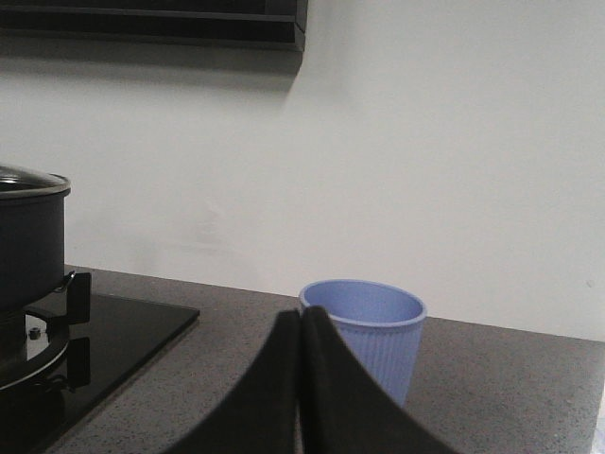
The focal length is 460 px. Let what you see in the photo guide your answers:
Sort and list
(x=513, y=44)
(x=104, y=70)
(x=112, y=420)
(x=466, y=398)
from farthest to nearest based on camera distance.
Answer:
(x=104, y=70), (x=513, y=44), (x=466, y=398), (x=112, y=420)

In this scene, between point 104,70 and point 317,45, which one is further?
point 104,70

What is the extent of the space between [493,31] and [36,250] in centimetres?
51.4

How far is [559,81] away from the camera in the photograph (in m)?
0.527

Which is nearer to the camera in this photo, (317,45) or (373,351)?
(373,351)

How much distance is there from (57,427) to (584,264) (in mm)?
553

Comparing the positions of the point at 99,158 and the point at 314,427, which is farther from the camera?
the point at 99,158

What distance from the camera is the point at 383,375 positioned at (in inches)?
10.77

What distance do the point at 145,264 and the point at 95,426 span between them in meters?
0.341

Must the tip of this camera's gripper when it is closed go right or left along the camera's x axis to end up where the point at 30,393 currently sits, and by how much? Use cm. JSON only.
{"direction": "left", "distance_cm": 20.7}

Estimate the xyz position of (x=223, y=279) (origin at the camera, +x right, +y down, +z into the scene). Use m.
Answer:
(-0.113, 0.085, 0.632)

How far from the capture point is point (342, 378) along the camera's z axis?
0.263 ft

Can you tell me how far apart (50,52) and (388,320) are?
586 mm

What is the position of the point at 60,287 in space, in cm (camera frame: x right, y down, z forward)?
(-21.8, 6.2, 41.3)

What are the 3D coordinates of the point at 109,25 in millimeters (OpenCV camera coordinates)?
(-228, -222, 541)

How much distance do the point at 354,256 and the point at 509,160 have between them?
219mm

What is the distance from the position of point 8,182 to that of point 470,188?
480mm

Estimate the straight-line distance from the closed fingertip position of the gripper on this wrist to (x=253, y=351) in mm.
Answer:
358

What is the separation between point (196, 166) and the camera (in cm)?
61.8

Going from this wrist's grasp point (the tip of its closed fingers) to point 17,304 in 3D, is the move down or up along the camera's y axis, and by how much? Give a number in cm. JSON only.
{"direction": "down", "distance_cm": 3.4}

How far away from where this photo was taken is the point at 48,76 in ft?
2.087

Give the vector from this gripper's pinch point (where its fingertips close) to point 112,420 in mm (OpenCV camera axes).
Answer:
(-139, 114, 218)

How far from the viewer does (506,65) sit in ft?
1.756

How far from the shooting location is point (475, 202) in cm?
56.1

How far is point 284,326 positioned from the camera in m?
0.100

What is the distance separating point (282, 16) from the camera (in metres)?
0.485

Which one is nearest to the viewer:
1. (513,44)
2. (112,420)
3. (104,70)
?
(112,420)
